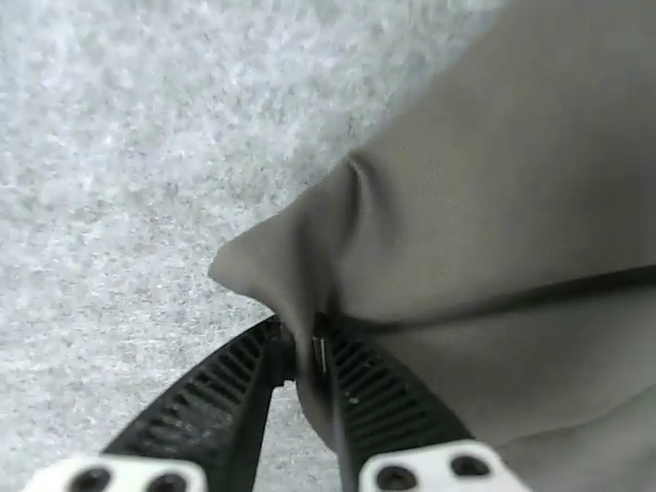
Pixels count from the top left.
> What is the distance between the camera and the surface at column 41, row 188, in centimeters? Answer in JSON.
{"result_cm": 14.0}
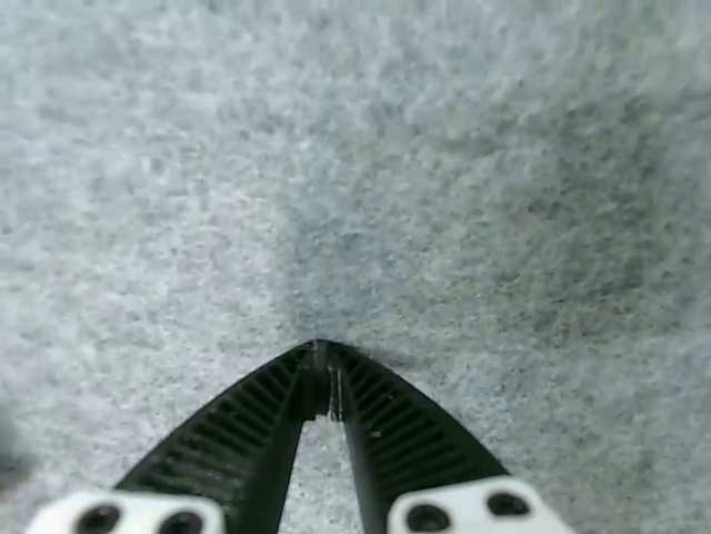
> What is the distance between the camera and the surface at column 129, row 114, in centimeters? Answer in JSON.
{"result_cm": 9.2}
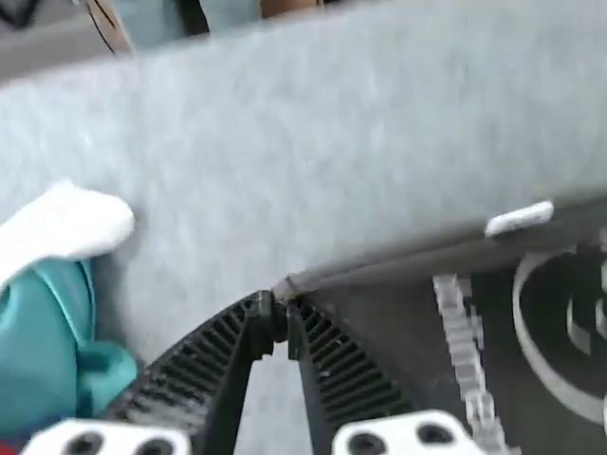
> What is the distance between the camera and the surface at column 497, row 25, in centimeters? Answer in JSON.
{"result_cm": 27.2}
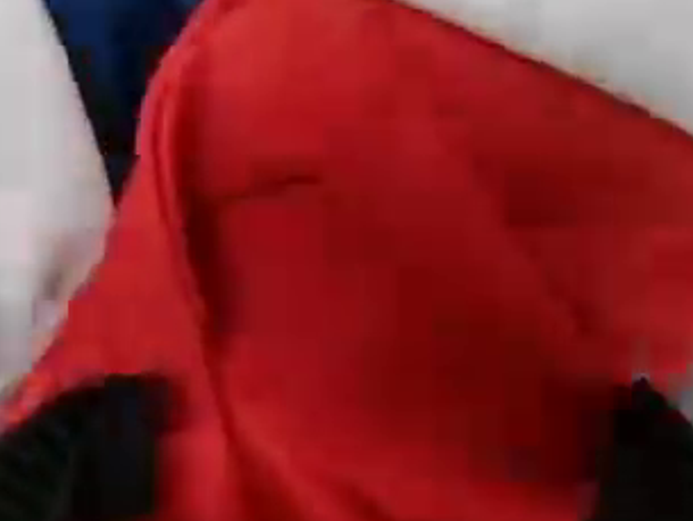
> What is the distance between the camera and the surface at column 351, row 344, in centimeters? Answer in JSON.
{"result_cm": 13.3}
